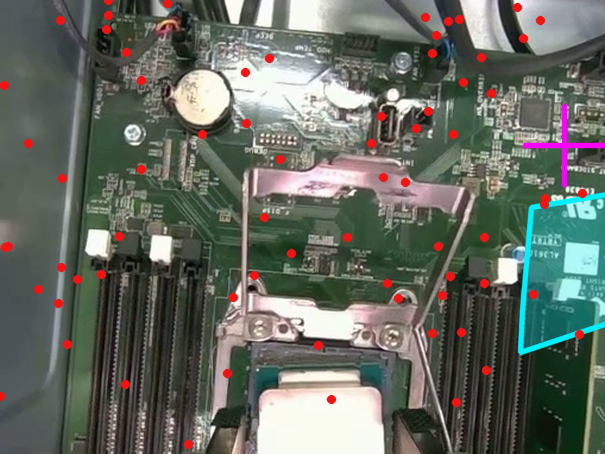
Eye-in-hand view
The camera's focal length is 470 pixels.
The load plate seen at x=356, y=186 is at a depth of 17.2 cm.
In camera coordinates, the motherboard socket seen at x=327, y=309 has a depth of 16.4 cm.
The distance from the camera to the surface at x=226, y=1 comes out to 19.1 cm.
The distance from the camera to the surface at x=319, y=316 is 16.3 cm.
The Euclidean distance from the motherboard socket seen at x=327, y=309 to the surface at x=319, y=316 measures 0.4 cm.
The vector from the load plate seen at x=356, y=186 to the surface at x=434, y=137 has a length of 3.5 cm.
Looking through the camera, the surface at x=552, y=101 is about 18.0 cm away.
